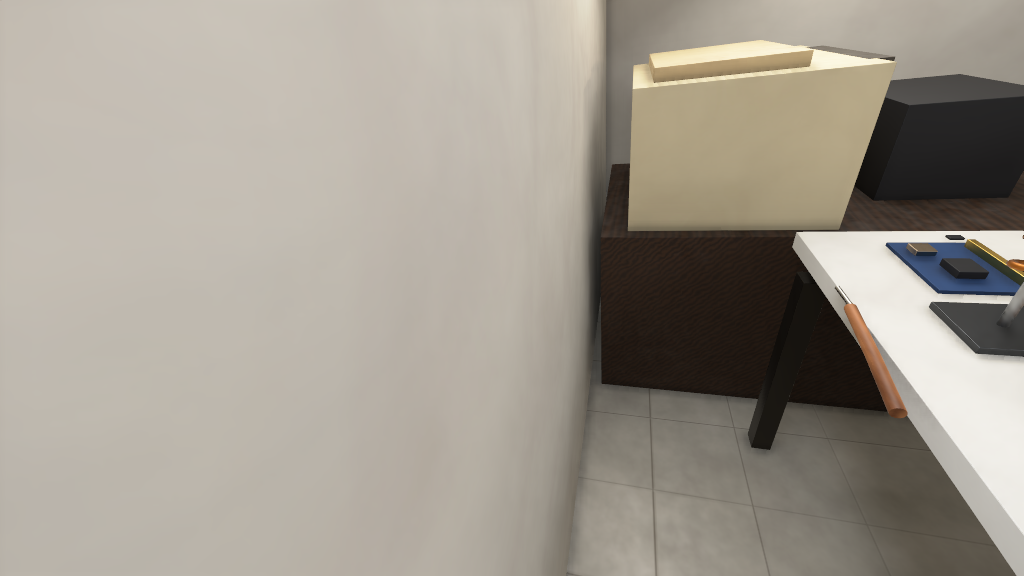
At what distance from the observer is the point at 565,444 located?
1.048 metres

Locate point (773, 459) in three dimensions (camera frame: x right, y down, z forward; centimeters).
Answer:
(90.6, 59.4, 136.8)

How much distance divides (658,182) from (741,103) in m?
0.294

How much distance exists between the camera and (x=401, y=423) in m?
0.263

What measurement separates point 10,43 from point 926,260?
1357 millimetres

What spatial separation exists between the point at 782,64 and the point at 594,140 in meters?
0.648

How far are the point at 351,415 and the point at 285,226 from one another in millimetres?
106

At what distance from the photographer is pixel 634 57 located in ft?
6.745

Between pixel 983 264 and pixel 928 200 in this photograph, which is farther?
pixel 928 200

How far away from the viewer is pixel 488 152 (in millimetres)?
406

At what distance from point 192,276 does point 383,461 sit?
0.160 m

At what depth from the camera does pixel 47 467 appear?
101 millimetres

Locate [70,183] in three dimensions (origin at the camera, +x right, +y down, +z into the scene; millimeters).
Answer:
(-116, -27, 103)

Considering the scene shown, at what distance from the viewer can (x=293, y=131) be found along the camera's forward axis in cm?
17.1

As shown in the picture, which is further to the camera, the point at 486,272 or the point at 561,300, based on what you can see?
the point at 561,300

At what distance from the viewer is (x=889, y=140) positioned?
126.3 cm

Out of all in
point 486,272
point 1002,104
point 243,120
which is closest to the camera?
point 243,120

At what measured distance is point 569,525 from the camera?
119.5 cm

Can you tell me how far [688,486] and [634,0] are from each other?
2.158m

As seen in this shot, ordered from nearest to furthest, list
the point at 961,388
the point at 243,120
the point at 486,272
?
the point at 243,120, the point at 486,272, the point at 961,388

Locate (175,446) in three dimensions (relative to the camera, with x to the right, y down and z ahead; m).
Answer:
(-0.111, 0.052, 0.130)

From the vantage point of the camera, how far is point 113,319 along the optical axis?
0.371 ft

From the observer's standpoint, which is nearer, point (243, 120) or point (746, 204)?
point (243, 120)
